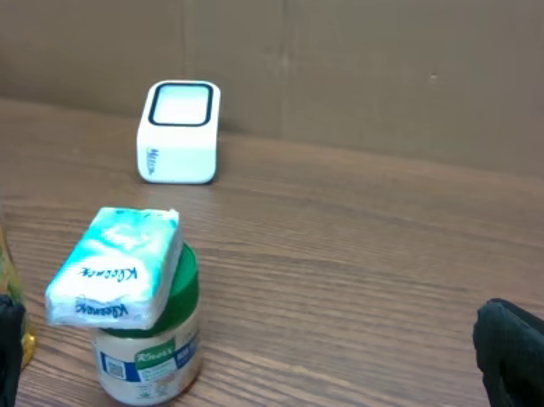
Query: Relative to the teal-and-white soft packet at column 110, row 286, does the gripper go away from or toward it when sliding slightly left in the camera's view?
Result: toward
Query: Would the jar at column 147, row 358 be right of centre in a horizontally flipped copy of this image?
Result: yes
Query: With y measured upward from the image's bottom edge, is the y of the jar greater than the y of the teal-and-white soft packet at column 110, row 286?
Result: no
Query: Calling sorted(objects, key=lambda o: o.y) on pixel coordinates with y pointing down, which is first, the jar or the green lid?
Result: the green lid
